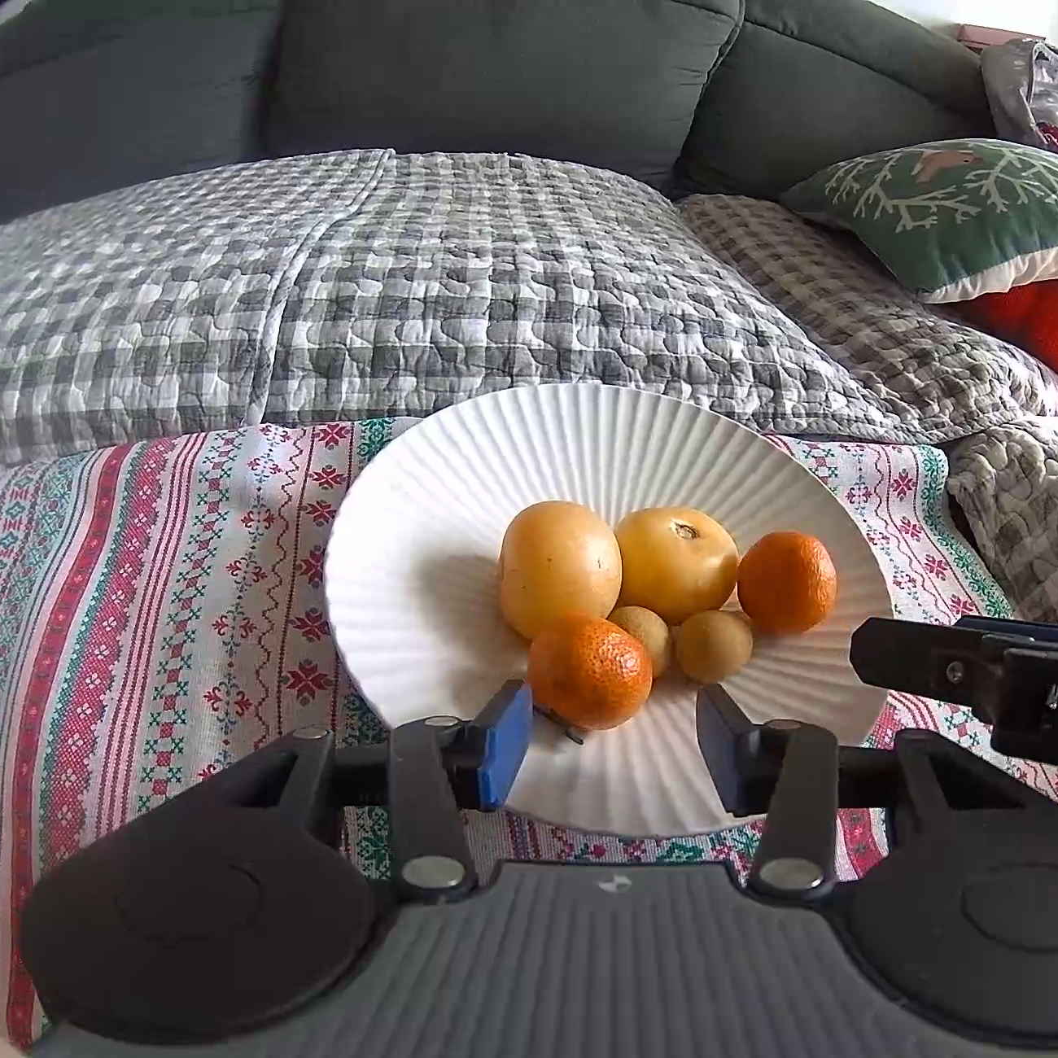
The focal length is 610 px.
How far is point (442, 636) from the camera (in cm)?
19.8
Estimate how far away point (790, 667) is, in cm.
21.5
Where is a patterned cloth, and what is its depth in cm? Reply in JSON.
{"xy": [154, 626], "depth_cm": 19.0}
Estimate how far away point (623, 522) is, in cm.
22.9
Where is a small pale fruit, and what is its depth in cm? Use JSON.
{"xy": [714, 640], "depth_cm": 20.7}
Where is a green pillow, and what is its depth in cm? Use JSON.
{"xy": [964, 218], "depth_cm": 37.9}
